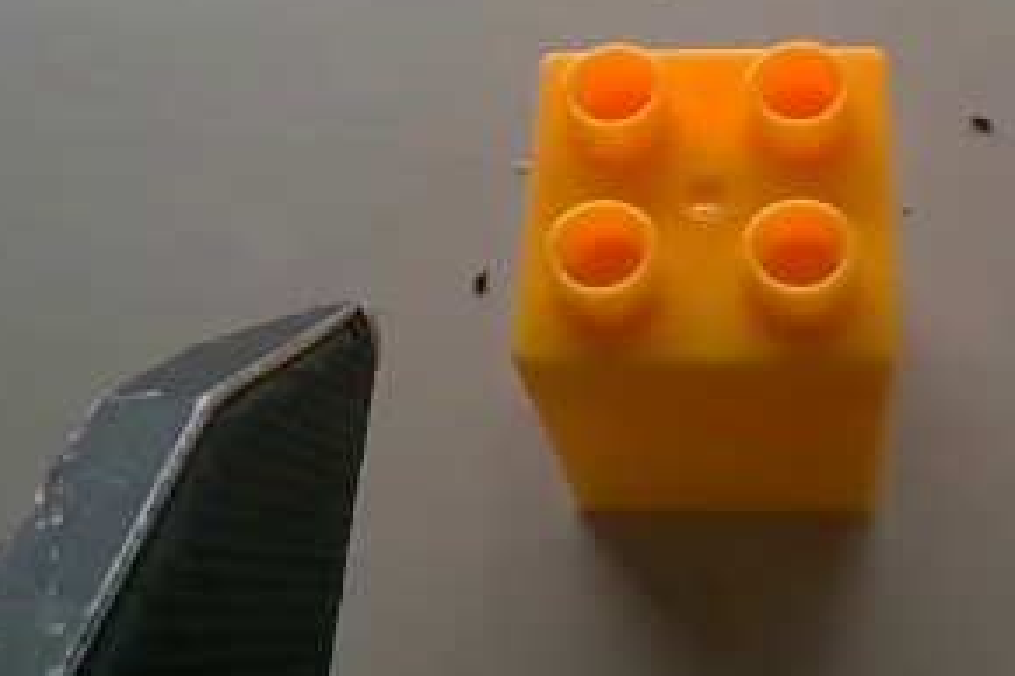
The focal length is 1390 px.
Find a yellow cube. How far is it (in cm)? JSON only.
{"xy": [712, 302], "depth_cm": 11.5}
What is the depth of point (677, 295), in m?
0.115
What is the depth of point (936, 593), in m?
0.137
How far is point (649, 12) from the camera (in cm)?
18.1
